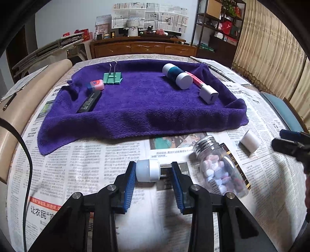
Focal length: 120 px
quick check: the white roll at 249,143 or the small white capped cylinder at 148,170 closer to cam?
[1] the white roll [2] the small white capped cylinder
[2] the small white capped cylinder

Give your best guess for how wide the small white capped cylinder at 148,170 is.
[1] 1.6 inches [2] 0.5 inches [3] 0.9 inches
[3] 0.9 inches

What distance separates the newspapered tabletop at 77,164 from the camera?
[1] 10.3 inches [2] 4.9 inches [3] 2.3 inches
[2] 4.9 inches

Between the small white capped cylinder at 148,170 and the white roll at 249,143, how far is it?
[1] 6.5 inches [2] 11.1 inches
[1] 6.5 inches

